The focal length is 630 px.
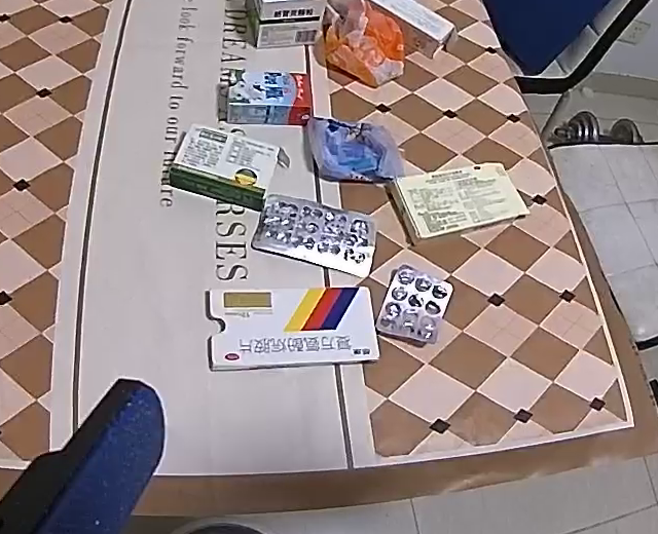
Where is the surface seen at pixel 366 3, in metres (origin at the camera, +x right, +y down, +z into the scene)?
(0.040, -0.320, 0.721)

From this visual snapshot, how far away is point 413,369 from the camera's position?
1.826 feet

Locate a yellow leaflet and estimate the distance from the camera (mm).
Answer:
(462, 202), 642 mm

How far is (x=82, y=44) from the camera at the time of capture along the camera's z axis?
2.167 feet

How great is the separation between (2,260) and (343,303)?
0.320 m

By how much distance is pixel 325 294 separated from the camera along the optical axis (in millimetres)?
568

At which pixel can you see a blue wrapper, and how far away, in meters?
[351,151], 0.642 meters

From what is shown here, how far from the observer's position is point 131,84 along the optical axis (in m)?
0.646

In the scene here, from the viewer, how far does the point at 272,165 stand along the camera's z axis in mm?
610

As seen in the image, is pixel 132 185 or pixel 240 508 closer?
pixel 240 508

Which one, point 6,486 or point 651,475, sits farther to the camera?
point 651,475

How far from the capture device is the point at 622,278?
3.424 feet

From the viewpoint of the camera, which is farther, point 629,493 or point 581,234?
point 629,493

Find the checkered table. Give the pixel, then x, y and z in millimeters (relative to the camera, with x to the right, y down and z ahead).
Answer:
[4,223], at (-311, -33, 545)

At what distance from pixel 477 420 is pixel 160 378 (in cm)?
27.6

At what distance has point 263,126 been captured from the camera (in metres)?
0.648

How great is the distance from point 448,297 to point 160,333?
26.9 cm

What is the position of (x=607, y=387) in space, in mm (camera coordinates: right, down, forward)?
(273, 126, 579)

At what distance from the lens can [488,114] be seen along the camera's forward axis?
0.726 m

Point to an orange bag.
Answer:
(364, 43)

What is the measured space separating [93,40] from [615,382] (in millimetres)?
687
